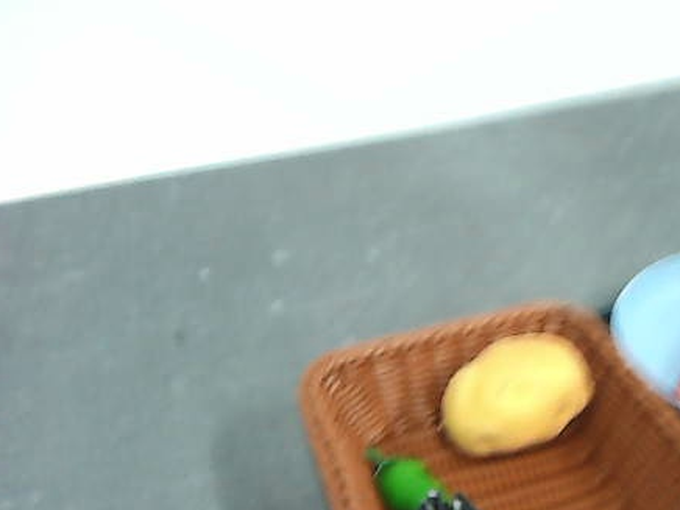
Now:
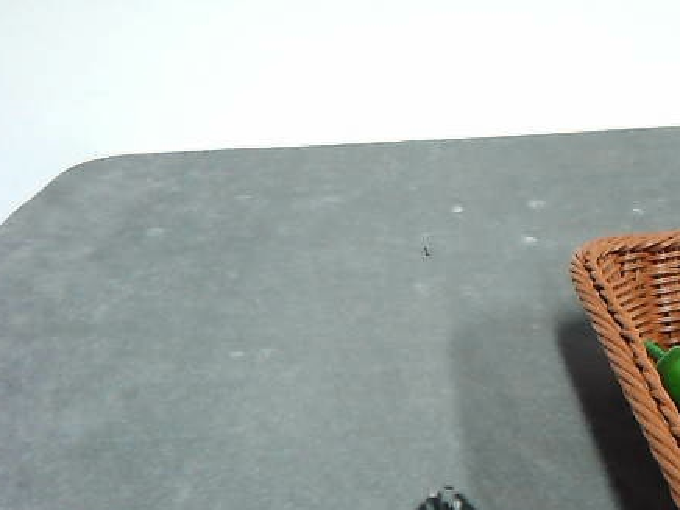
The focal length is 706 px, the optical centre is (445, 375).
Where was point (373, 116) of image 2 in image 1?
[101, 158]
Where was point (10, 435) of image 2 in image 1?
out of view
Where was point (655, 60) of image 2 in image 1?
[374, 73]
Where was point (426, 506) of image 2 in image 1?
on the gripper
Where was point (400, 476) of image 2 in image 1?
out of view
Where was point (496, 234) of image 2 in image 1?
[245, 303]
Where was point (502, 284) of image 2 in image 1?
[255, 368]
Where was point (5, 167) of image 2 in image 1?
out of view
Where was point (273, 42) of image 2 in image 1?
out of view
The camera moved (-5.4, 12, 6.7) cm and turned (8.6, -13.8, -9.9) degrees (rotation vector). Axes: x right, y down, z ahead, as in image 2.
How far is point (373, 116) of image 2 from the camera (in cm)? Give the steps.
In image 1: (101, 158)
Lens distortion: small
Without the rotation = (101, 158) rotated by (-8.6, 13.8, 9.9) degrees = (329, 246)
Shift in y = 246 − 116 = 130 px
Pixels from centre = 246 − 375 = -129 px
Depth = (focal length × move down − pixels from centre × move ahead) ÷ shift = (706 × 12 − (-129) × 6.7) ÷ 130 = (8472 − (-864.3)) ÷ 130 = 9336.3 ÷ 130 = 71.8 cm
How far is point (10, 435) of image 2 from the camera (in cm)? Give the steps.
In image 1: out of view, so can't triangulate
Depth ≈ 34.4 cm
